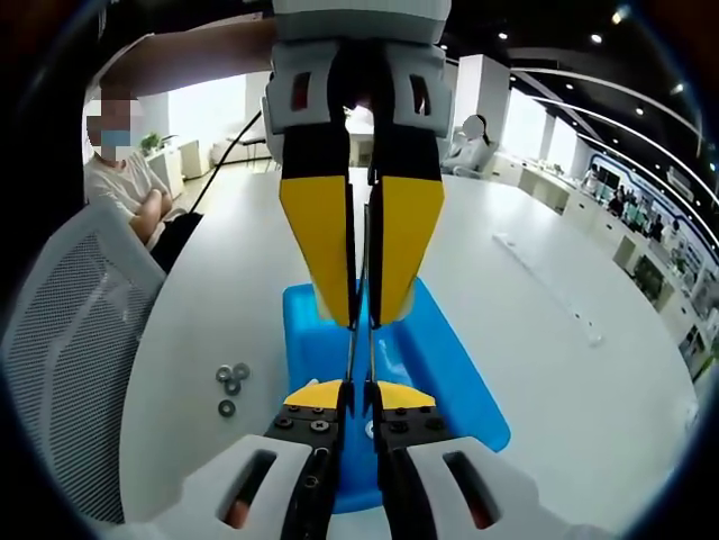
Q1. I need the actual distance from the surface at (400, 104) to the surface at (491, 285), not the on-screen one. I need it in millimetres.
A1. about 295 mm

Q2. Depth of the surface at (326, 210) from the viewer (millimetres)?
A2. about 67 mm

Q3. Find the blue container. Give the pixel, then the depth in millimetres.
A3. (449, 377), 160 mm

